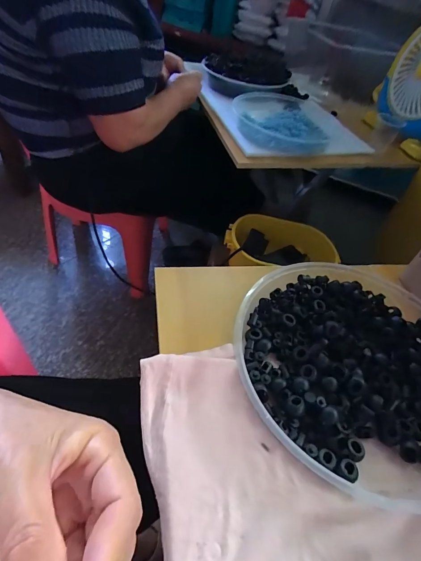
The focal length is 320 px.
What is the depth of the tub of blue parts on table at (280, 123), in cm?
72.5
